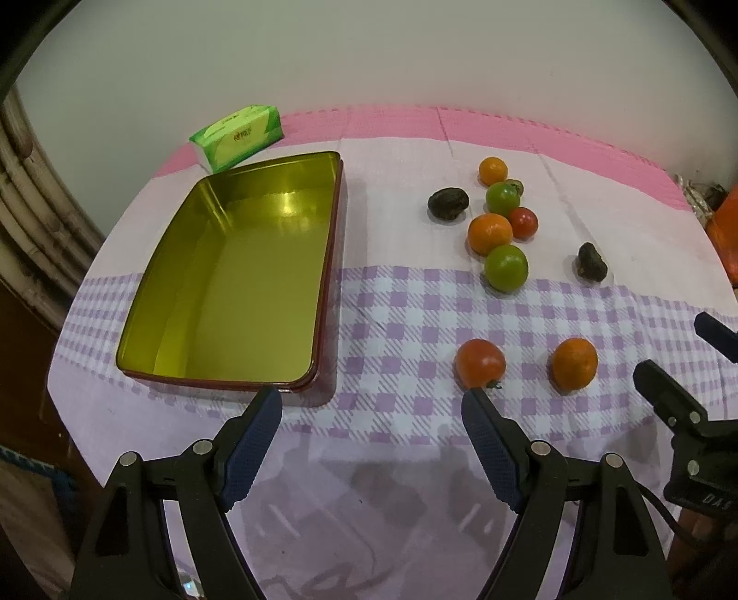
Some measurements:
What's nearer the camera in this picture, point 330,134 or point 196,409?
Answer: point 196,409
Estimate the distance from the camera to point 349,410.
Answer: about 177 mm
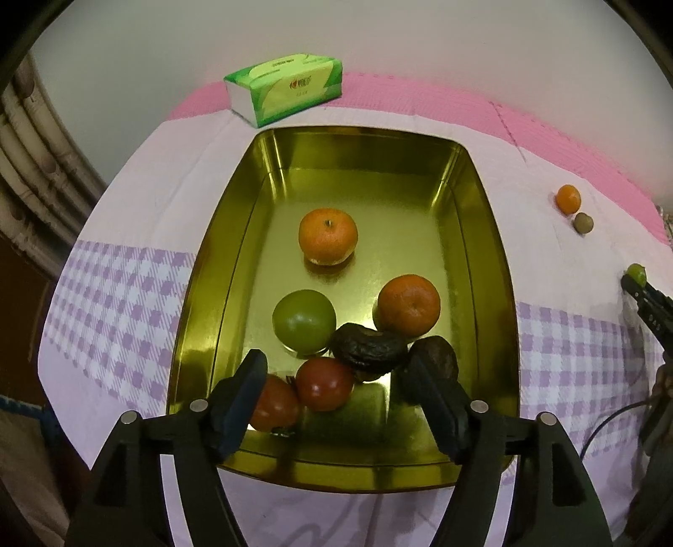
What's nearer the camera in this picture, point 145,368 or point 162,113?
Answer: point 145,368
Estimate the distance from the camera to point 446,404.
Answer: about 71 mm
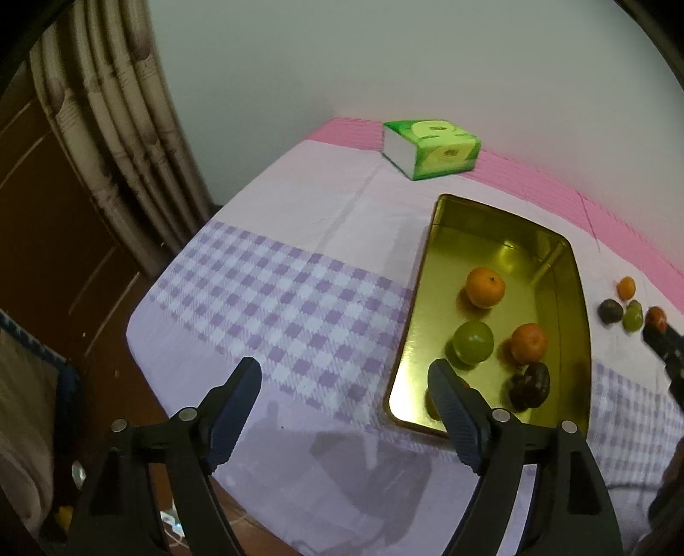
What's nearer the camera in this picture, point 337,511 or point 493,307?
Answer: point 337,511
Estimate the distance from the camera to point 485,348.
Answer: about 182 mm
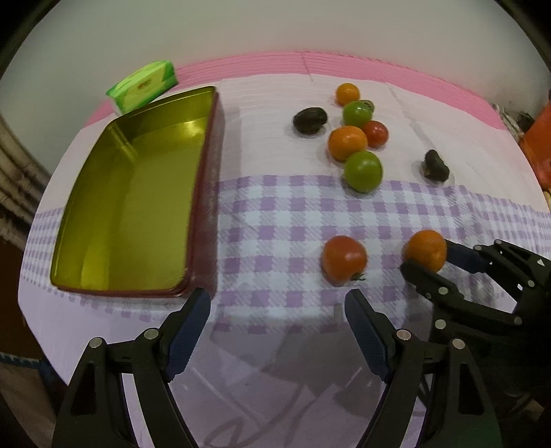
What's nearer the camera in this picture, point 330,391 or point 177,241?
Answer: point 330,391
Estimate the distance from the camera to point 286,164.
Answer: about 199 mm
